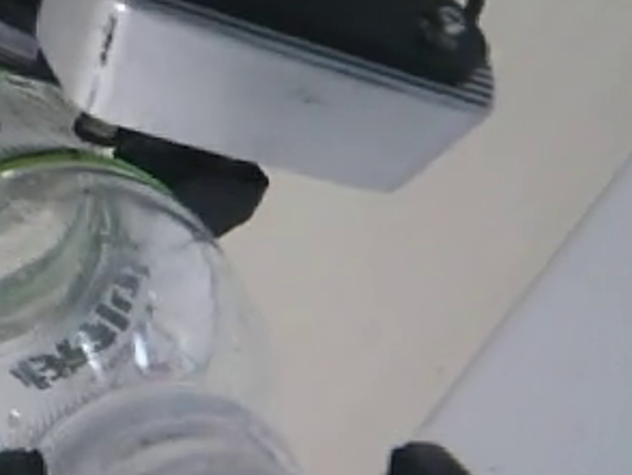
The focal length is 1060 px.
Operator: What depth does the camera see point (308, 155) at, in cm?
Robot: 16.6 centimetres
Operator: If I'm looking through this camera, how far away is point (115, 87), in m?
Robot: 0.148 metres
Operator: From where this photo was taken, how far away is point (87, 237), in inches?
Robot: 7.3 inches
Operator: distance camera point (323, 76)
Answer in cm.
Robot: 15.4 centimetres
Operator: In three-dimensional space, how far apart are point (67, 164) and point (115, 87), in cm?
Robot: 4.8 centimetres
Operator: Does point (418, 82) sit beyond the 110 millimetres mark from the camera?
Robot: Yes
